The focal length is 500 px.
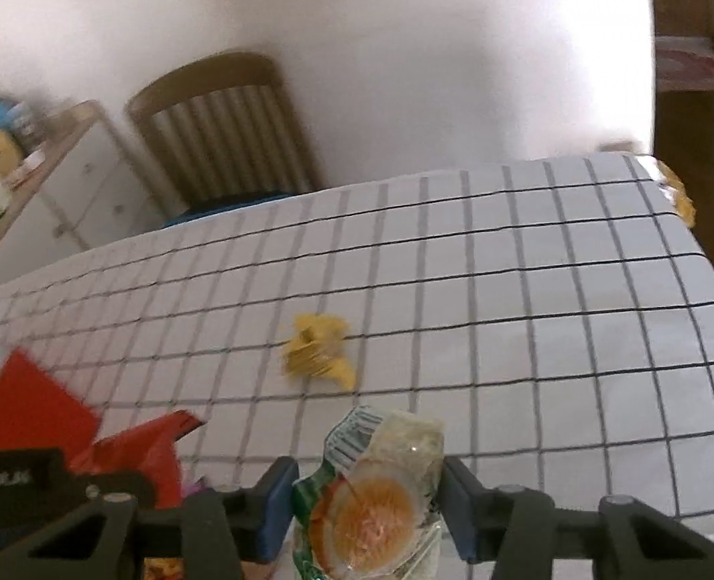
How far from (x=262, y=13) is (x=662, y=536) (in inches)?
41.86

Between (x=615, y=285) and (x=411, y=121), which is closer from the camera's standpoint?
(x=615, y=285)

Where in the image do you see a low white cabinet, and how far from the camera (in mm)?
(64,188), 930 mm

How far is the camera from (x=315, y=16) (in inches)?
35.51

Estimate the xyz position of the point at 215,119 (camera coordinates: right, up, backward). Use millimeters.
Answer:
(-319, 394, -1060)

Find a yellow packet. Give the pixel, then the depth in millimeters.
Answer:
(318,349), 303 millimeters

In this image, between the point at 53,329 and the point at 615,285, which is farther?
the point at 53,329

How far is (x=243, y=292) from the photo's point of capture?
41.5 centimetres

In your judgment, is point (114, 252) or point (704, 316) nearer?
point (704, 316)

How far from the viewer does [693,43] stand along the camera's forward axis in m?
1.94

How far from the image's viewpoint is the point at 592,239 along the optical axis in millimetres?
338

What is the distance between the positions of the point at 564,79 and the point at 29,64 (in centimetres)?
124.7

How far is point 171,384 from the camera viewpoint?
36.9 cm

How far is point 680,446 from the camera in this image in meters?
0.22

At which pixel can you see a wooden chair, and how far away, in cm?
(225,130), 107.2 cm

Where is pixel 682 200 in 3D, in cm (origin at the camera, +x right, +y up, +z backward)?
(72.5, 22.5, -94.0)

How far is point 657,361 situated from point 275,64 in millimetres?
821

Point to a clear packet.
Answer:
(380, 497)

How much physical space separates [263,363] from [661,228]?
1.027 ft

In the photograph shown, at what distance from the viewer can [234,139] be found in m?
1.08

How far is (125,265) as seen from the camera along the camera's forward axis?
0.52 metres
